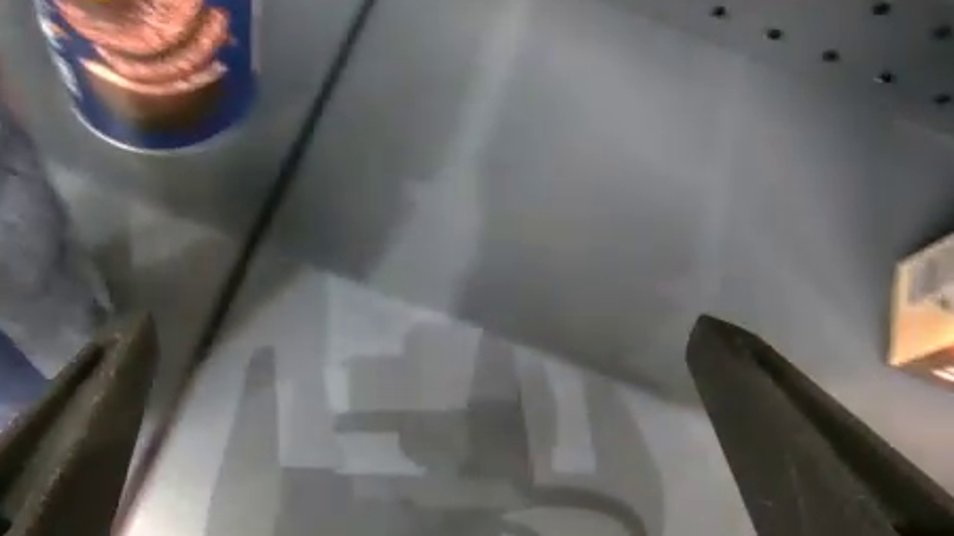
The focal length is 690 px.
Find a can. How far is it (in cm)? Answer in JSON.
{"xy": [149, 32], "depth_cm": 19.7}
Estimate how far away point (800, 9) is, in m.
0.265
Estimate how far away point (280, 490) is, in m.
0.221
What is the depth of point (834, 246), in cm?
27.2
